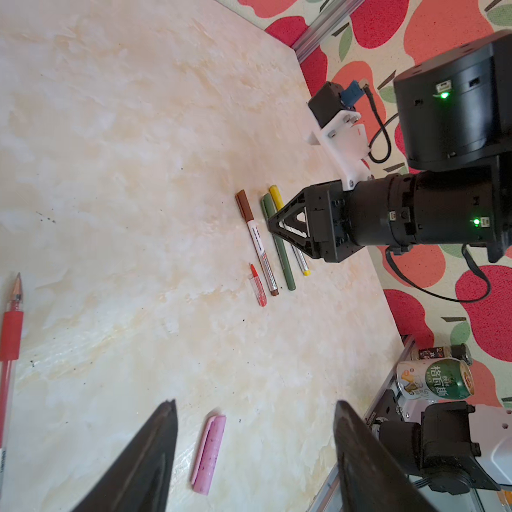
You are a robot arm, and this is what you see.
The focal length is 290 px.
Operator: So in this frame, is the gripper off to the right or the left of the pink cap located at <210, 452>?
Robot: Right.
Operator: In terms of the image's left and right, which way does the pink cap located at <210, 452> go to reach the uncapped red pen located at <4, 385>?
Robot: Left.
